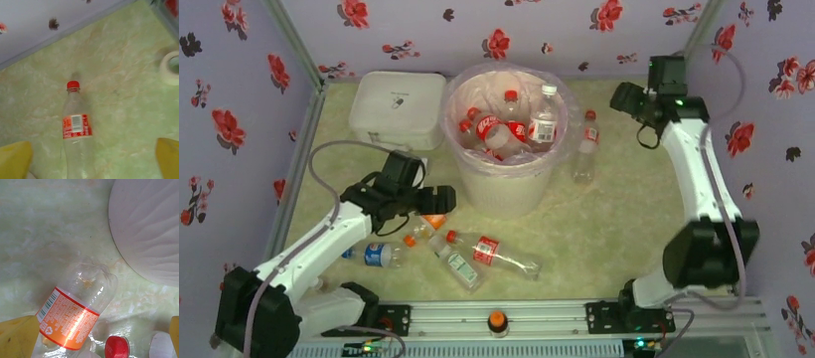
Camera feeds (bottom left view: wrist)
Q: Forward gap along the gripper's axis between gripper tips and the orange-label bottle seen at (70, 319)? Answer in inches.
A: Around 1.0 in forward.
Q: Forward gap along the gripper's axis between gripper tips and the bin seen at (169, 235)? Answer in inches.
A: Around 1.7 in forward.
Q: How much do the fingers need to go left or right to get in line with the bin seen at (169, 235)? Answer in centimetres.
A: 5.0 cm to the right or so.
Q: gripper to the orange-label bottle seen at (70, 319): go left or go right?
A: Left, as far as I can tell.
